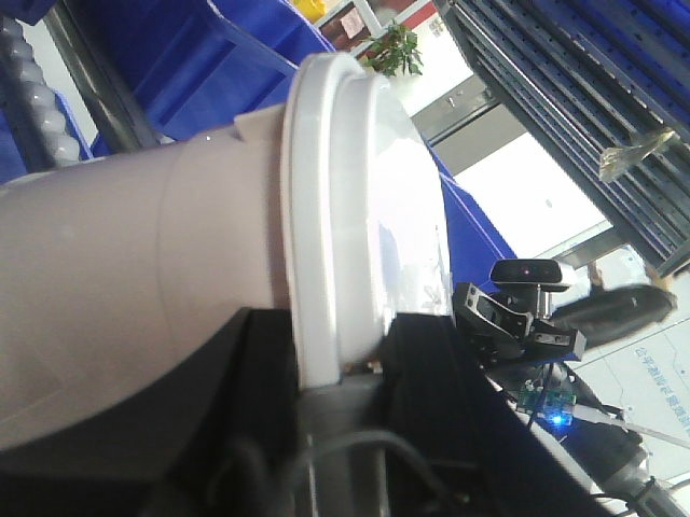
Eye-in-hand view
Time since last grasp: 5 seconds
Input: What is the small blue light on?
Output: The small blue light is on a green circuit board.
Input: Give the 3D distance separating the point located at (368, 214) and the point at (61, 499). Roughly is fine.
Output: 7 centimetres.
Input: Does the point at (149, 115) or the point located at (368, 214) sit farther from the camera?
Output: The point at (149, 115).
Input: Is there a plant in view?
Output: Yes, there is.
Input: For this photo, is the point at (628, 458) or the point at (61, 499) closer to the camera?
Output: The point at (61, 499).
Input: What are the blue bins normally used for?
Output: Storing or carrying things.
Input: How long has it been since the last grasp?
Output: It has been 5 seconds since the last grasp.
